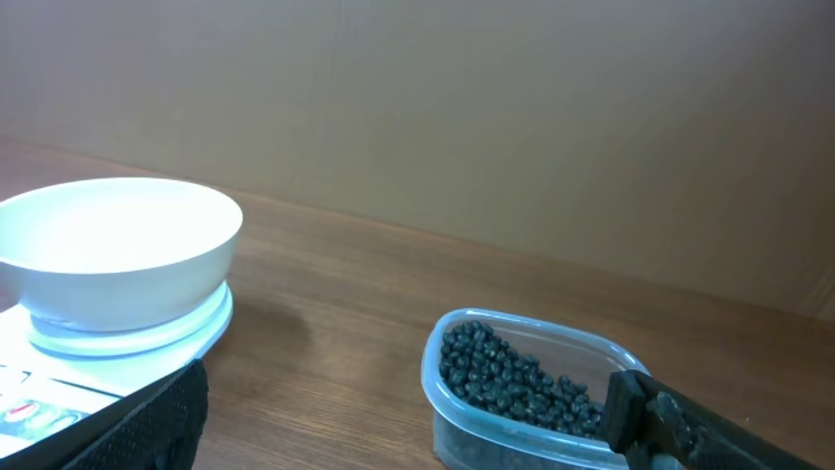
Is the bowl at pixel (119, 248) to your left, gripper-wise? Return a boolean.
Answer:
True
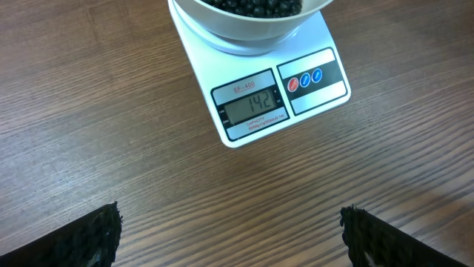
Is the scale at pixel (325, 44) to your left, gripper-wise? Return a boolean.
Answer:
False
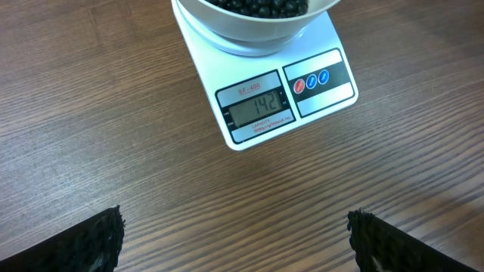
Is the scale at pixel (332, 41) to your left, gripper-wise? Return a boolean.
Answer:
False
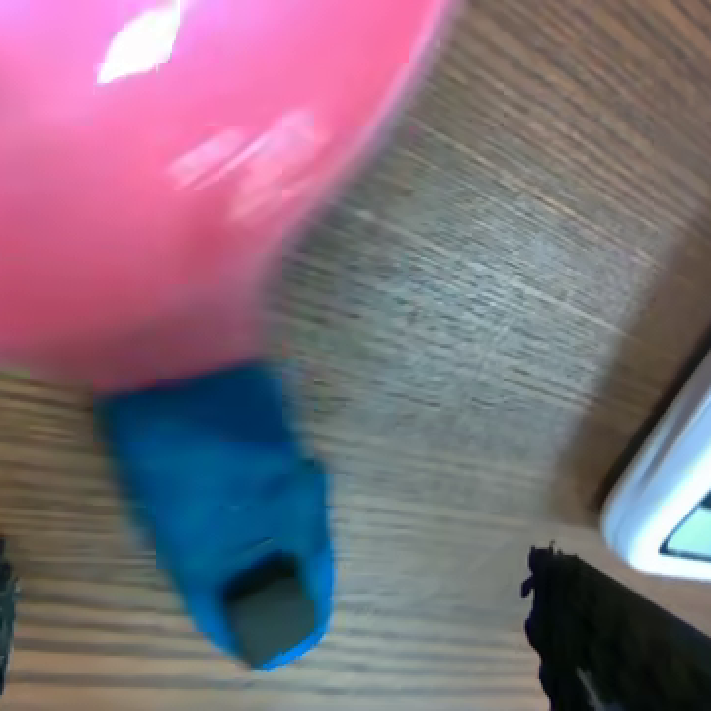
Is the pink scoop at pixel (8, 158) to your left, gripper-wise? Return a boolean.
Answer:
True
